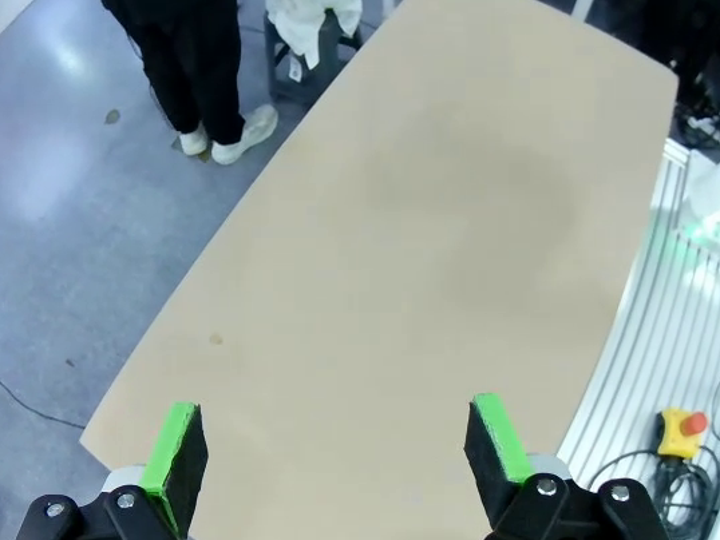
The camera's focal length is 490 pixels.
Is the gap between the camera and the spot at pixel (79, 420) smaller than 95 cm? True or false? false
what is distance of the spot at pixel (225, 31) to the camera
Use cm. 119.8 cm
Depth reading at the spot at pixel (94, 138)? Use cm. 192.6 cm
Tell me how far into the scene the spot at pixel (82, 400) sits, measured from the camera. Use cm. 152.3 cm
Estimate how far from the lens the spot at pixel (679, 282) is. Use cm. 83.3 cm
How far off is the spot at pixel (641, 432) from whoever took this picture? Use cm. 74.2 cm
